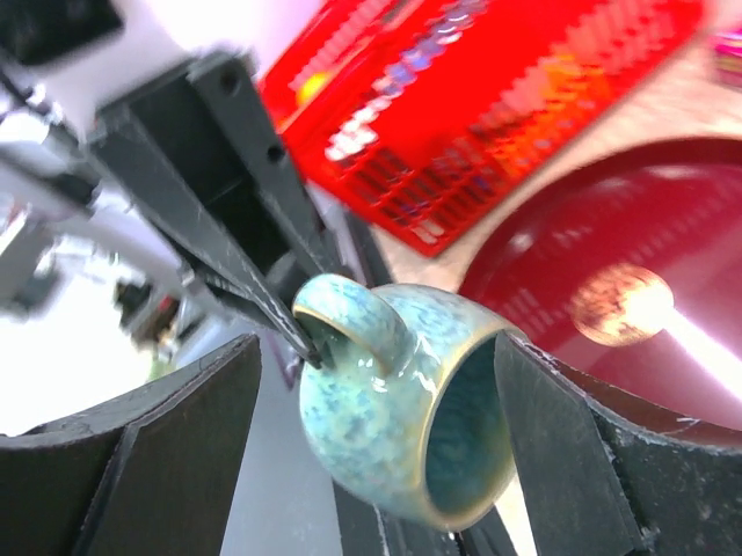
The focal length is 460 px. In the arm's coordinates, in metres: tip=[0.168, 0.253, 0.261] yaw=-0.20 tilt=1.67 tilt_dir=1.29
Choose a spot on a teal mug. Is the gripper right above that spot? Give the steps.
Teal mug: at (402, 417)
Where the gripper would land: (429, 380)
Gap right in the picture ≈ -0.015 m
Gap up in the picture ≈ -0.008 m
Picture right, in the arm's axes = (cos(yaw), sin(yaw)) = (cos(-0.20), sin(-0.20)) = (0.980, -0.199)
Picture up, in the arm's axes = (-sin(yaw), cos(yaw)) = (0.199, 0.980)
Move = gap right · picture right + gap up · picture up = -0.015 · (0.980, -0.199) + (-0.008) · (0.199, 0.980) = (-0.016, -0.005) m
New position = tip + move = (0.168, 0.253) + (-0.016, -0.005) = (0.152, 0.248) m
Distance to move = √((-0.016)² + (-0.005)²) = 0.017 m
Lined up (within 0.02 m)? 0.017 < 0.02, so yes
